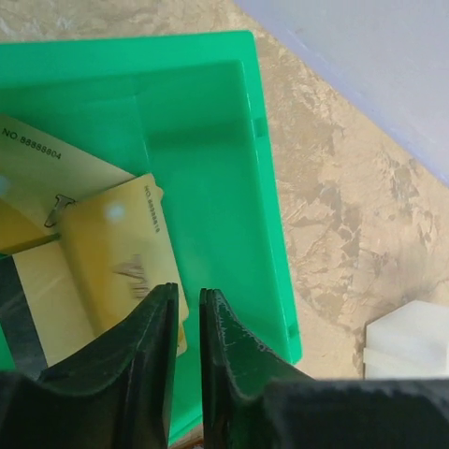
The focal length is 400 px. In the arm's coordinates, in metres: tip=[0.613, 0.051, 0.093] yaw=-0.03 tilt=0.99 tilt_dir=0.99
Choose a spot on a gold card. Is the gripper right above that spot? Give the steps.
Gold card: at (34, 173)
Spot straight below the gripper: (116, 272)
Offset right in the picture: about -0.038 m
Offset up in the picture: about 0.046 m
Picture right, in the arm's axes = (cos(yaw), sin(yaw)) = (cos(-0.03), sin(-0.03)) = (1.000, -0.030)
Picture up, in the arm's axes = (-sin(yaw), cos(yaw)) = (0.030, 1.000)
Move = offset right * picture right + offset up * picture up = -0.038 * (1.000, -0.030) + 0.046 * (0.030, 1.000) = (-0.037, 0.047) m
New position = tip + move = (0.613, 0.051) + (-0.037, 0.047) = (0.576, 0.098) m
Distance to move = sqrt((-0.037)^2 + 0.047^2) = 0.060 m
Lined up (within 0.02 m)? 0.060 >= 0.02, so no
